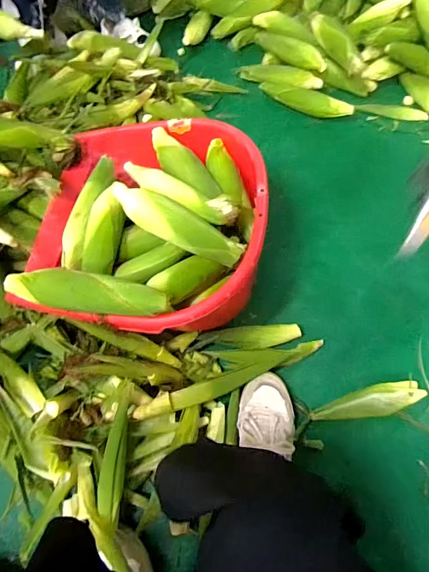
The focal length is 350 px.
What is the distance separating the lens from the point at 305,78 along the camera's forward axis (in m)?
0.993

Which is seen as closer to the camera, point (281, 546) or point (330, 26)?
point (281, 546)

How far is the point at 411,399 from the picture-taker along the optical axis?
2.192ft

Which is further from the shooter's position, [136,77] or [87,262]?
[136,77]

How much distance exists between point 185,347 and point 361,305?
1.271 feet

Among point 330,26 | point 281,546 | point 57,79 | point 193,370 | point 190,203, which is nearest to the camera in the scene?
point 281,546

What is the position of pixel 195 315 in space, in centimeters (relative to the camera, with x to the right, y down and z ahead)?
(-3.0, 4.5, 56.5)

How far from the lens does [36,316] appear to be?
0.753 metres

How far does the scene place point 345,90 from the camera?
100.5cm

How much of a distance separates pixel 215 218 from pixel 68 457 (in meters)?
0.469

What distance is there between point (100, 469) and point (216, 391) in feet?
0.766

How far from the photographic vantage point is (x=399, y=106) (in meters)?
0.979

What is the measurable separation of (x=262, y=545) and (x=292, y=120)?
0.994m

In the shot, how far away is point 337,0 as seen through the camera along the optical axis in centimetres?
99.1

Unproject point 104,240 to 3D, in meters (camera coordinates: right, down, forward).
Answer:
(-0.199, -0.084, 0.643)

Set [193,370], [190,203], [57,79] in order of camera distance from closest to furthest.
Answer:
1. [190,203]
2. [193,370]
3. [57,79]

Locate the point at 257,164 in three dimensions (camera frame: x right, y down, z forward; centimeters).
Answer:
(8.3, -23.5, 66.6)

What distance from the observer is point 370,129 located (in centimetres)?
95.7

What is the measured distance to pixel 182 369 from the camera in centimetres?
71.7

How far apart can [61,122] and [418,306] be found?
949 millimetres

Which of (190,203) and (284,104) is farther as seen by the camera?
(284,104)

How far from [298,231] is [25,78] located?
0.917 m

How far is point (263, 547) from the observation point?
20.39 inches
